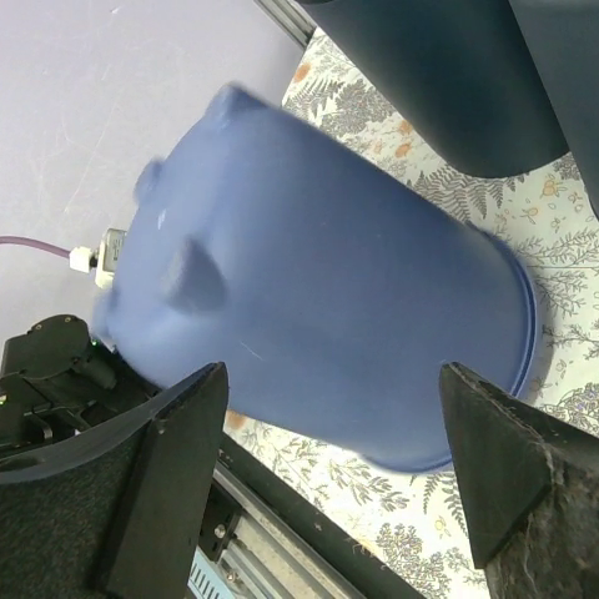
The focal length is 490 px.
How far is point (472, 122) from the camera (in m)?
0.436
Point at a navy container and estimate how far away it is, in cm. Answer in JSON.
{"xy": [280, 258], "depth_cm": 24.8}
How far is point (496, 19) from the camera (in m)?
0.343
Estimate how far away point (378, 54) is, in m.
0.384
